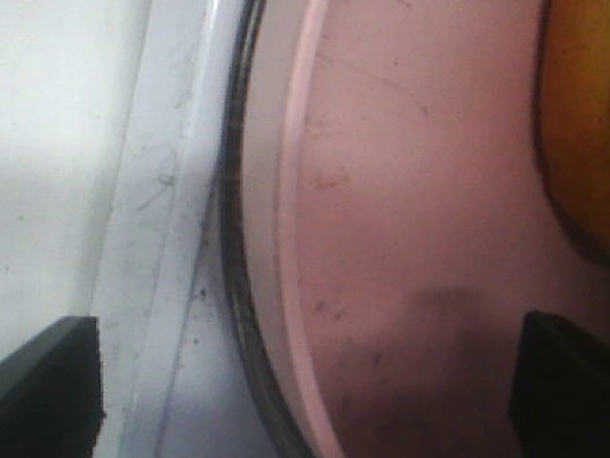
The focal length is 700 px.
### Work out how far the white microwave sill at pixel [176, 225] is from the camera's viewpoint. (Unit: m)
0.132 metres.

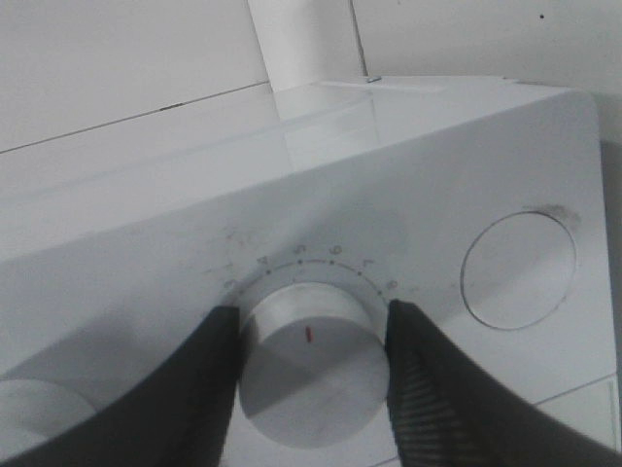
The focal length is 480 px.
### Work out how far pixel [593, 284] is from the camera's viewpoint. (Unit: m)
0.143 metres.

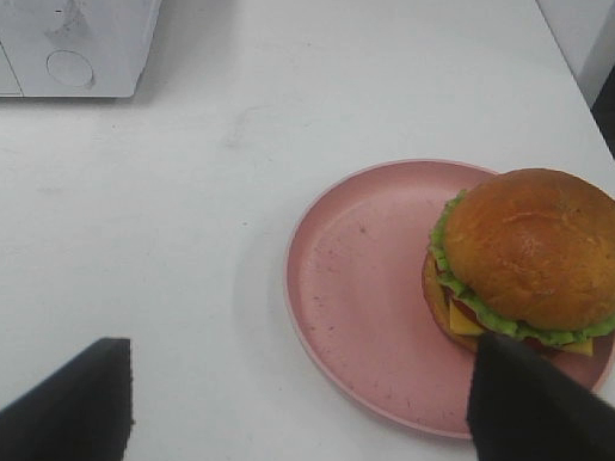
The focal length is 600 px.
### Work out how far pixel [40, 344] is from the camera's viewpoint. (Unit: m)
0.385 metres.

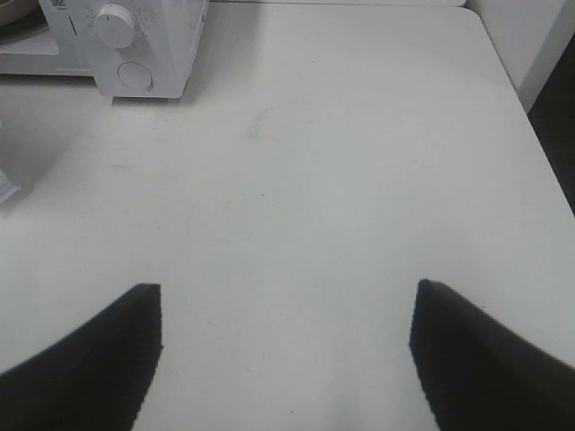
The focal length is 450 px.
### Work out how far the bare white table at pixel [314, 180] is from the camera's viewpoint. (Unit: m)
0.462 metres.

